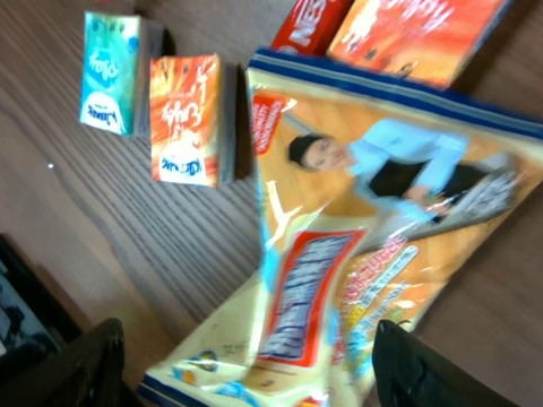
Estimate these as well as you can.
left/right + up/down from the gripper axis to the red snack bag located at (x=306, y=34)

right by 3 centimeters, then up by 7 centimeters

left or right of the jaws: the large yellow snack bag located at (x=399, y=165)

right

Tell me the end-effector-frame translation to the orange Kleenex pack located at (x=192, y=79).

left by 3 centimeters, then up by 5 centimeters, then forward by 14 centimeters

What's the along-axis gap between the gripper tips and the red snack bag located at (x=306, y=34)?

12 centimeters

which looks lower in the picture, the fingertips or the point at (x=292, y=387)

the point at (x=292, y=387)

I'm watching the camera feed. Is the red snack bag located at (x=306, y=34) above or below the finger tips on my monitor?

above

